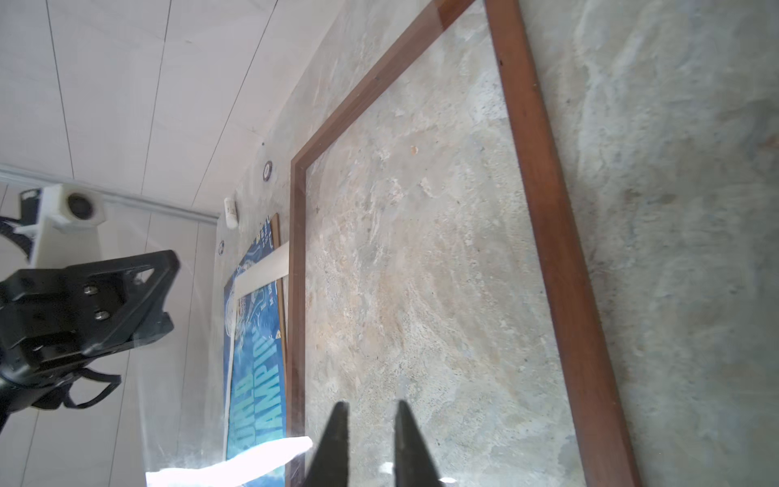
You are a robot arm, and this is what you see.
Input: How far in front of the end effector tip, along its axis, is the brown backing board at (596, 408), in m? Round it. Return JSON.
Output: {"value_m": 0.03}
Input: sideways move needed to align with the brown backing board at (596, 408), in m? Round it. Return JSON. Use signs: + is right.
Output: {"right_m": 0.11}
